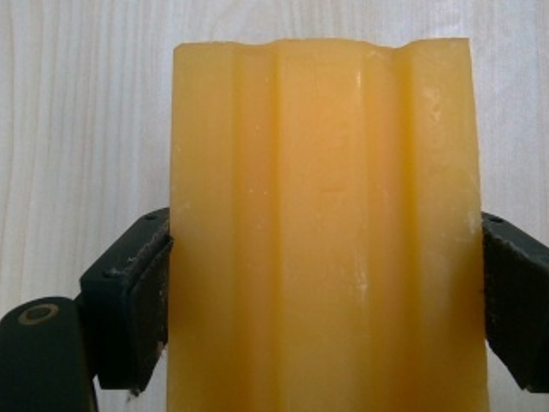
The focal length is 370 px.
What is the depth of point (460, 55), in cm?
8.0
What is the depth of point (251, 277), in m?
0.08
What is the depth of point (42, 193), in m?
0.17
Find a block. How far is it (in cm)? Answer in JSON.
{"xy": [325, 232], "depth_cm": 7.7}
